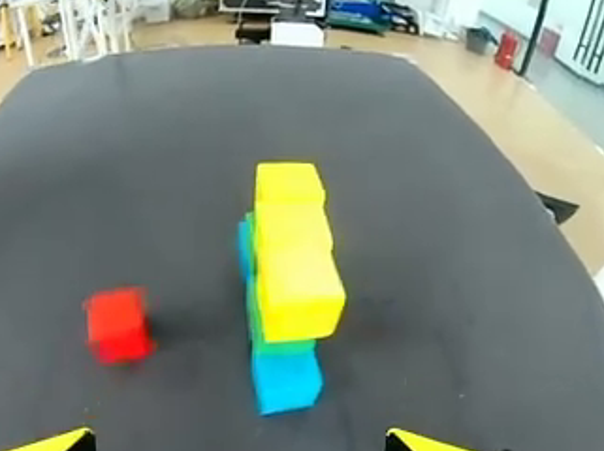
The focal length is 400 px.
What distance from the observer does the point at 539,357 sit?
9.75 inches

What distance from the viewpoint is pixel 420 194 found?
0.367m

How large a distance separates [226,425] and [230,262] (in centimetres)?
11.8

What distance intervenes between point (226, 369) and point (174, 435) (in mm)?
49

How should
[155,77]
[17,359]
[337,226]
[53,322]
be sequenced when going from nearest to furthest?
[17,359] → [53,322] → [337,226] → [155,77]

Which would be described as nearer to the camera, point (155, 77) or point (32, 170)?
point (32, 170)

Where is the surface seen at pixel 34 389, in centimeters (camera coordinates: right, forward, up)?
(-15.7, 18.1, -9.2)

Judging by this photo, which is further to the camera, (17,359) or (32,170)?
(32,170)

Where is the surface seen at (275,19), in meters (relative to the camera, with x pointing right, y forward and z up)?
(-0.139, 2.498, 1.442)

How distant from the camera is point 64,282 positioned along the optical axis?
241mm

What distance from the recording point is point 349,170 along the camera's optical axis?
379 millimetres

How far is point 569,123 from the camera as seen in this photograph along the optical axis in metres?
3.108

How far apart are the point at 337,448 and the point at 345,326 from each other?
8.1cm

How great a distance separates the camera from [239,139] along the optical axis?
395 millimetres

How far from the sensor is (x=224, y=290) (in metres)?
0.255

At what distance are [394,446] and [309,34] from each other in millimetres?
2641

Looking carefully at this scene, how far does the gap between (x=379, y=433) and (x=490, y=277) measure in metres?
0.170

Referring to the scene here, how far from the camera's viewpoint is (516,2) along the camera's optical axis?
3.673 meters

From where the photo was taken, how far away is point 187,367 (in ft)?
0.692

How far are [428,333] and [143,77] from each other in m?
0.483

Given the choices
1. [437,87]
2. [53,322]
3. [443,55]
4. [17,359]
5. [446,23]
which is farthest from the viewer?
[446,23]

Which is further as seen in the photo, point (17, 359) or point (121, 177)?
point (121, 177)

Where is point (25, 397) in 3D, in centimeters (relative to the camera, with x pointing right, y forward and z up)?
(-16.2, 17.6, -9.6)
